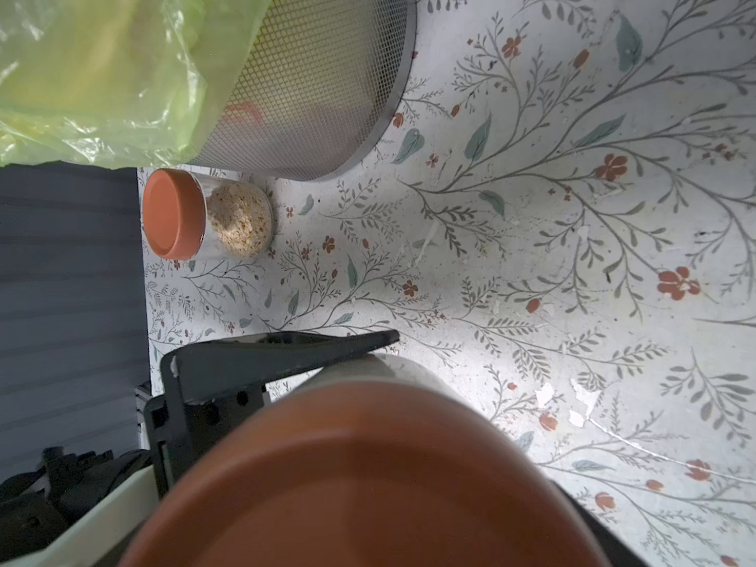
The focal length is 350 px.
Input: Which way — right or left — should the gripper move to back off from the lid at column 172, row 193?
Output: Right.
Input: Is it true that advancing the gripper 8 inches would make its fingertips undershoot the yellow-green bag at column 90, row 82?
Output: No.
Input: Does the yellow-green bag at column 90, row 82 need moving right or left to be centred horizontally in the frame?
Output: Right.
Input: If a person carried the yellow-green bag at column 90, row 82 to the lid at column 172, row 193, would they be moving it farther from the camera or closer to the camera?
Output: Farther.
